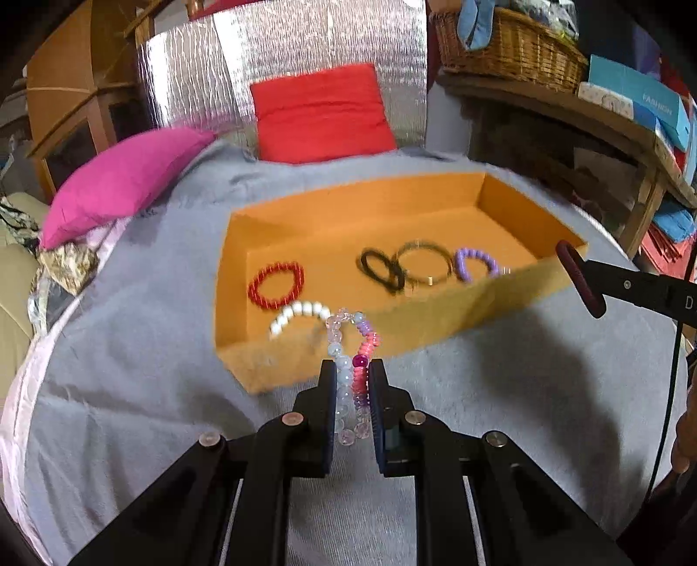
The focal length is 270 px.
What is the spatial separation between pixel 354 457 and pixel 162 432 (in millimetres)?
162

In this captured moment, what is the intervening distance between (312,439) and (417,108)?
41.72 inches

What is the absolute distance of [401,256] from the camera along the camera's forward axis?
0.285 metres

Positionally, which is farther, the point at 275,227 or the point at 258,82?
the point at 258,82

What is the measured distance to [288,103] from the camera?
64.3cm

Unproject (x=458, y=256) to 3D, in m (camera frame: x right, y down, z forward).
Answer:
(0.118, -0.046, 0.269)

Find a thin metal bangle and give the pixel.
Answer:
[425,264]

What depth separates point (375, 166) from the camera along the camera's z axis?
1.775 ft

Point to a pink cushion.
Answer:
[122,183]

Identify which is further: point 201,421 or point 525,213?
point 525,213

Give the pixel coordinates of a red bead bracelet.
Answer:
(275, 285)

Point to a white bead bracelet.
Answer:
(296,316)

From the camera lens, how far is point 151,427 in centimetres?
16.7

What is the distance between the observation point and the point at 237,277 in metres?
0.256

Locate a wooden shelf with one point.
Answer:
(566, 113)

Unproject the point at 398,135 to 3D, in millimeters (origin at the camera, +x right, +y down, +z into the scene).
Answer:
(188, -617, 860)

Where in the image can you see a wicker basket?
[510, 44]

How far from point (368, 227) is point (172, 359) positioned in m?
0.279

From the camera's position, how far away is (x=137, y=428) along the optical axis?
0.163 meters

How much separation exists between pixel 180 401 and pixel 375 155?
0.659m

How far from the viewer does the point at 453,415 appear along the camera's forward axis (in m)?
0.168

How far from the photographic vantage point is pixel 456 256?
27.2 cm

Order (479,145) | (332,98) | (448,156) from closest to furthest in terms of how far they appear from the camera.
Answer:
(448,156), (332,98), (479,145)
